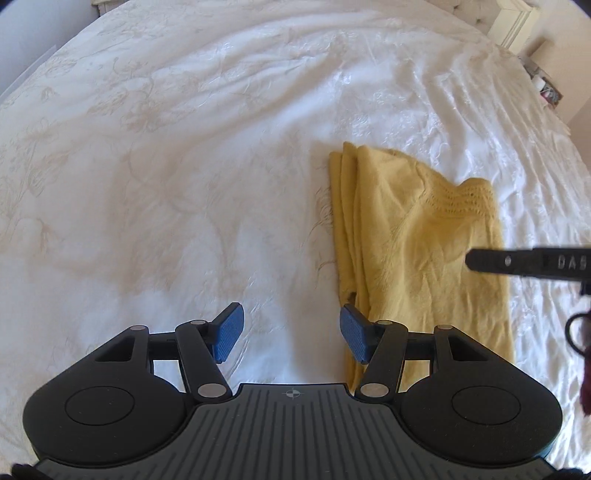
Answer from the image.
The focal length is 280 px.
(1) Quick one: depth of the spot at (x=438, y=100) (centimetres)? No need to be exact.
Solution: 40 cm
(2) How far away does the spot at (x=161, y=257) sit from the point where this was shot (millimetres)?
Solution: 199 mm
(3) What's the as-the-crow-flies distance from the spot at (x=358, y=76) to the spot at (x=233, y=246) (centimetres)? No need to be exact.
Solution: 34 cm
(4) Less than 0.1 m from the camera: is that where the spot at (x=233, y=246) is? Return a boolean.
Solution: false
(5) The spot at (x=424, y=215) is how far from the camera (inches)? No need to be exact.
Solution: 10 in
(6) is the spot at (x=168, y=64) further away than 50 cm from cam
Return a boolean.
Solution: false
